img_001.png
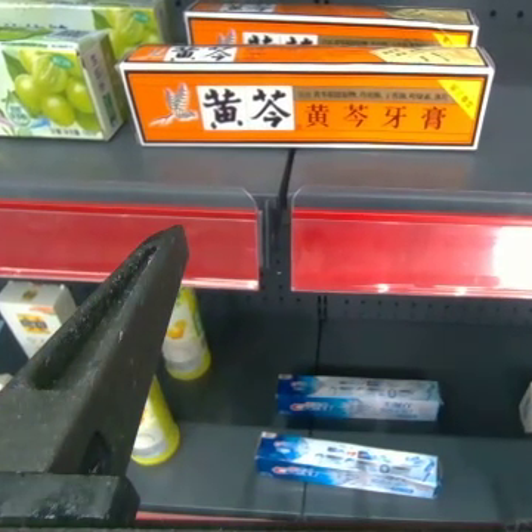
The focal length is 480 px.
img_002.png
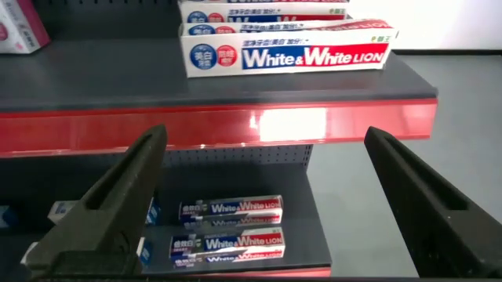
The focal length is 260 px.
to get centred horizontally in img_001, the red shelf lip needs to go left.
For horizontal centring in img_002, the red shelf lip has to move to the right.
